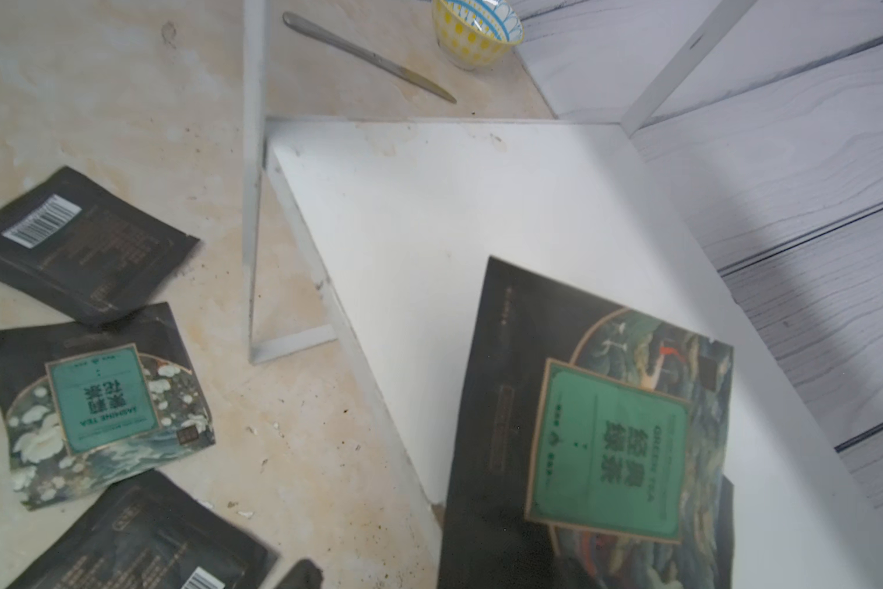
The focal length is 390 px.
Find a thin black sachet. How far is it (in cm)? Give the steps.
Position in the image: (68, 244)
Opposite edges: (40, 300), (102, 188)
Size in the image = sqrt((102 - 40)^2 + (300 - 188)^2) = 128 px
True size: about 7.8 cm
Depth = focal length * true size / size in the image = 390 * 7.8 / 128 = 23.8 cm
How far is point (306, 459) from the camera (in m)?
0.237
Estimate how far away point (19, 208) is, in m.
0.227
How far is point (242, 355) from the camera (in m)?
0.246
